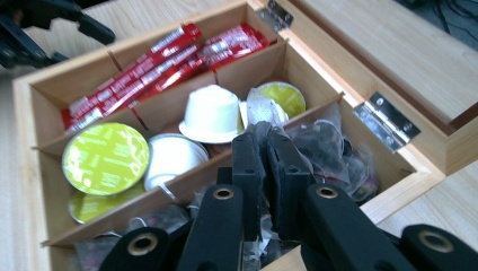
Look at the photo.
Operator: Were this image turned on its side clockwise, would the cup be shown below or above the metal hinge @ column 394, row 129?
Robot: Above
Operator: Which way should the metal hinge be pushed to move it toward the nearest side edge of the photo, left or right?
Robot: Right
